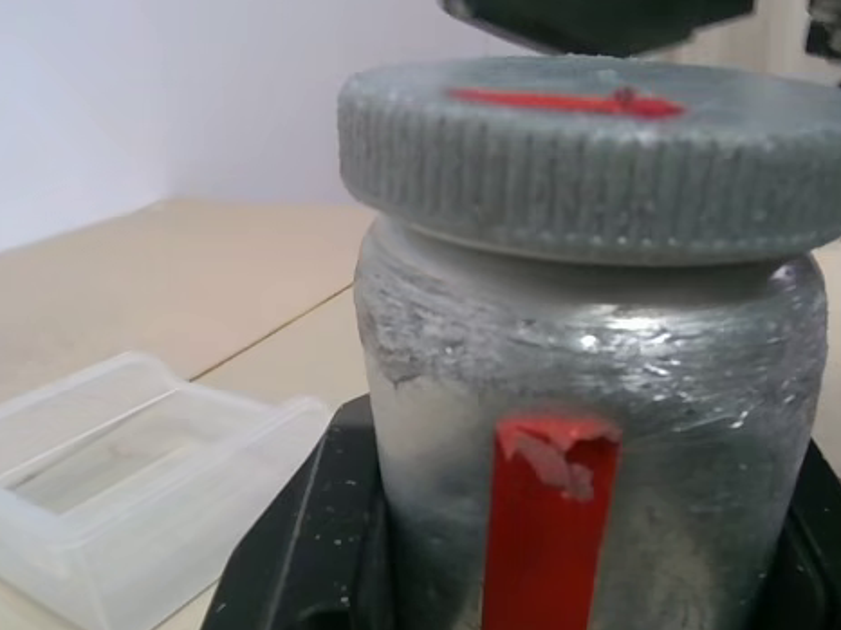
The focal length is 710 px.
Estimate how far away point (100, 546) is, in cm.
19.1
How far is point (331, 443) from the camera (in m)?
0.07
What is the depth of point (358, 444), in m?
0.07
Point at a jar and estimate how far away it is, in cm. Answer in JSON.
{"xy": [596, 470], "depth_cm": 5.6}
